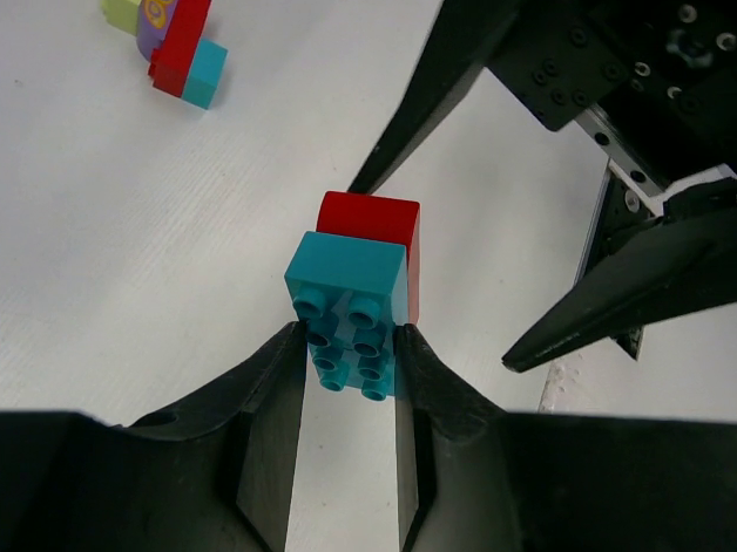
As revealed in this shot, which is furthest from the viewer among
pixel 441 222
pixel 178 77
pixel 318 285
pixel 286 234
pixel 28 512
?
pixel 441 222

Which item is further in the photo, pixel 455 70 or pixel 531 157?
pixel 531 157

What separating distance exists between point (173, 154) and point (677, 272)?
11.61 inches

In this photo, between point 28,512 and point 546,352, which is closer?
point 28,512

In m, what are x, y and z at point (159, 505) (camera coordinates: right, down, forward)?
(-0.025, 0.027, 0.053)

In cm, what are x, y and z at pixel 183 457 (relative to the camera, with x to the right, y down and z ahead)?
(-2.2, 2.2, 5.5)

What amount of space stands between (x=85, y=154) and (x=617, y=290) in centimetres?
30.1

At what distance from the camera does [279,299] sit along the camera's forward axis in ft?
1.081

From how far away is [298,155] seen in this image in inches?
14.06

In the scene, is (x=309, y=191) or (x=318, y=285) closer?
(x=318, y=285)

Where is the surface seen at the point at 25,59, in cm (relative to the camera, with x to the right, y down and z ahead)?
(-20.8, -13.1, 27.4)

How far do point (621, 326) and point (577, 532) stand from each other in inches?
5.14

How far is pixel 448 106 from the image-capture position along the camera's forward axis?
15.2 centimetres

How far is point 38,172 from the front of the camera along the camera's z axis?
0.267 m

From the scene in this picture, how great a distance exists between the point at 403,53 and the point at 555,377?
0.350 metres

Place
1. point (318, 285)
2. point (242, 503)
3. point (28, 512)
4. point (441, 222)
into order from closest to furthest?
point (28, 512), point (242, 503), point (318, 285), point (441, 222)

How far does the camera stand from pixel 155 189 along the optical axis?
299mm

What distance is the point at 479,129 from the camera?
1.528 ft

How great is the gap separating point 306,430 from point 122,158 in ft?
0.722

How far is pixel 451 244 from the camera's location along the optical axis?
42.0 centimetres

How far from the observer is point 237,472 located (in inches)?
3.01

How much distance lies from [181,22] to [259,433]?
0.300 metres

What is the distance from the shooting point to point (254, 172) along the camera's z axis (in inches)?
13.24
